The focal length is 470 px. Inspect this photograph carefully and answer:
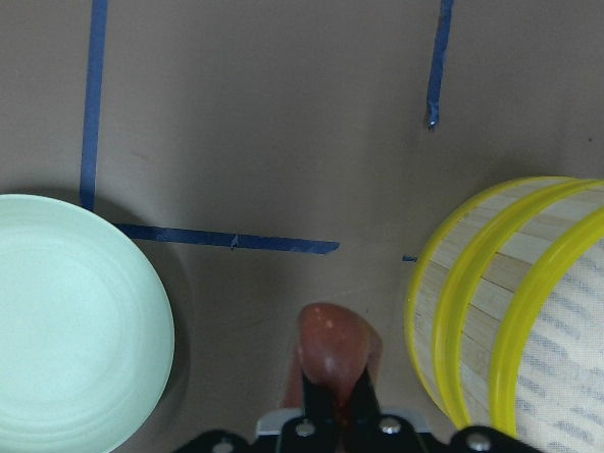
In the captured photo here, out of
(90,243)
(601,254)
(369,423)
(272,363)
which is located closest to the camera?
(369,423)

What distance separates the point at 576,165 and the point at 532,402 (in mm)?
194

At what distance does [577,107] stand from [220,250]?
0.993ft

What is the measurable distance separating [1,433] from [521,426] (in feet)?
1.191

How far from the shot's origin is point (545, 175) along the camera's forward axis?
14.99 inches

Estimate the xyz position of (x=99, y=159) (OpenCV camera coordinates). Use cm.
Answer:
(-14.4, -4.8, 33.6)

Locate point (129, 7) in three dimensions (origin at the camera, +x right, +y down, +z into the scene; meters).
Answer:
(-0.120, -0.152, 0.325)

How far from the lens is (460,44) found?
0.358 meters

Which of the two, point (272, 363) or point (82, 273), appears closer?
point (82, 273)

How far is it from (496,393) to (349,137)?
19.8 cm

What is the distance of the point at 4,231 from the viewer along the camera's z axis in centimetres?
32.2

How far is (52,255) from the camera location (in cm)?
33.4

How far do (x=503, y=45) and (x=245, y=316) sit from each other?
11.31 inches

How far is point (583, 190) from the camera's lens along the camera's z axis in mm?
287

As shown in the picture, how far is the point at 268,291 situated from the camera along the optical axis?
36.5cm

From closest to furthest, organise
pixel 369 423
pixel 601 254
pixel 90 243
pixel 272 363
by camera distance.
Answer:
1. pixel 369 423
2. pixel 601 254
3. pixel 90 243
4. pixel 272 363

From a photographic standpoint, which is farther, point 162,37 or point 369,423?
point 162,37

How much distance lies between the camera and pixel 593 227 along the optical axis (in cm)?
25.4

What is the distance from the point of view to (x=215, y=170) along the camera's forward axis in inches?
13.66

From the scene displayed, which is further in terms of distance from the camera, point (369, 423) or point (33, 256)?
point (33, 256)

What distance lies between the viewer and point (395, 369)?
0.387 metres

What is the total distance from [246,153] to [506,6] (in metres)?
0.226

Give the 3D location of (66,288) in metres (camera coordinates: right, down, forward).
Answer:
(-0.170, 0.045, 0.340)
